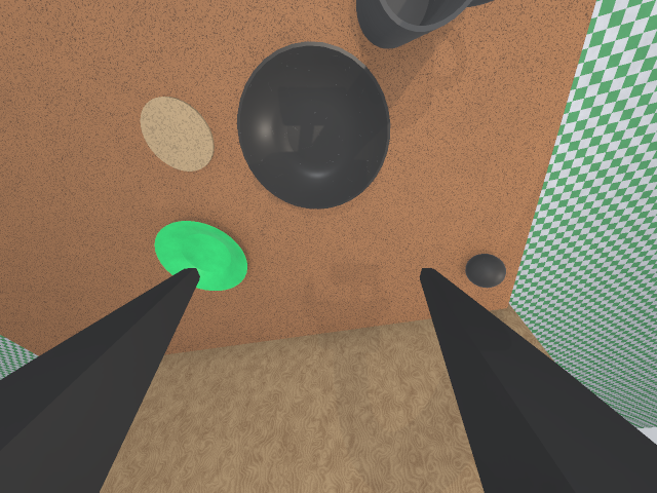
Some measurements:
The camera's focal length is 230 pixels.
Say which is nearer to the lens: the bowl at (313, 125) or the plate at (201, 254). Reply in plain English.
Of the bowl at (313, 125) and the plate at (201, 254), nearest the camera position is the bowl.

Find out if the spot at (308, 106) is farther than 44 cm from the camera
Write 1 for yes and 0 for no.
0

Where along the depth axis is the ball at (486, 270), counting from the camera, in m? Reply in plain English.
The ball at (486, 270) lies at roughly 0.368 m from the camera.

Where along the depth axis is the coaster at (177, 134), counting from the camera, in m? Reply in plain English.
The coaster at (177, 134) lies at roughly 0.299 m from the camera.

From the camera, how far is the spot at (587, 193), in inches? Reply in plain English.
Measured from the camera, the spot at (587, 193) is 46.6 in away.

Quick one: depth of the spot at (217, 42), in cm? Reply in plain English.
The distance between the lens and the spot at (217, 42) is 25.0 cm.

